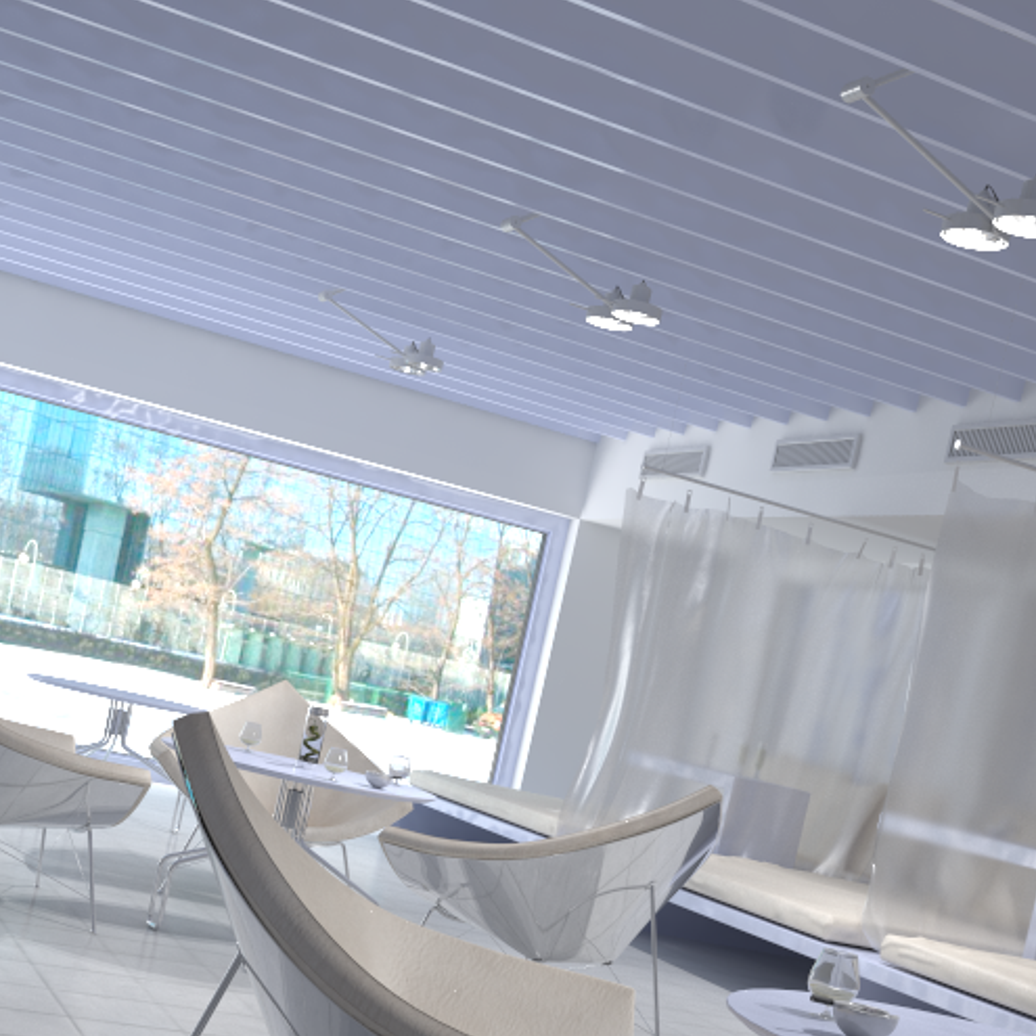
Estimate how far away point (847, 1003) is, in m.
2.30
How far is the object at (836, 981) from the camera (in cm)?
246.7
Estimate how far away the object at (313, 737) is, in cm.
549.6
